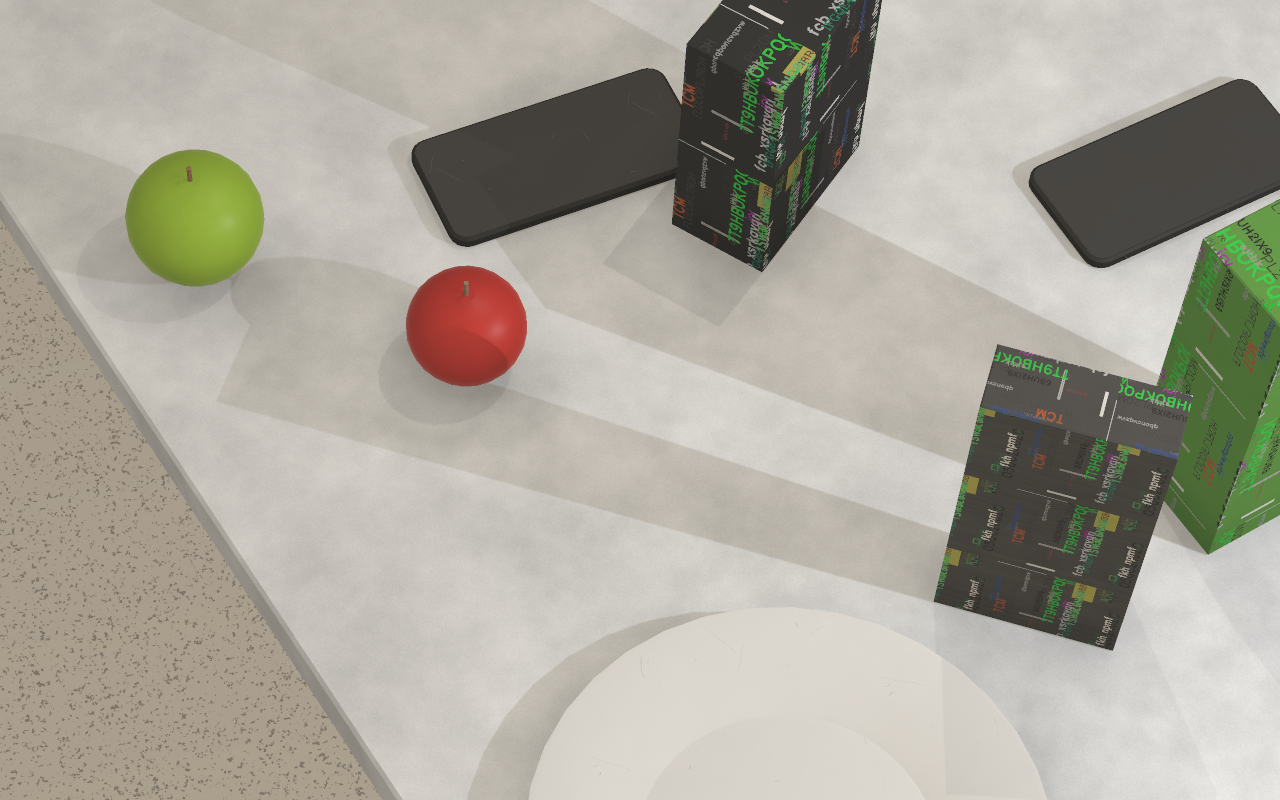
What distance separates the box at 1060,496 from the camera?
Approximately 5.0 feet.
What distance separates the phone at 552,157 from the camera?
Approximately 5.8 feet.
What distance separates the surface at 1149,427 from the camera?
Approximately 4.8 feet.
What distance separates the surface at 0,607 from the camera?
Approximately 7.7 feet.
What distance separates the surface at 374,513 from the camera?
Approximately 5.4 feet.
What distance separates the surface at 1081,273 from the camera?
Approximately 5.7 feet.
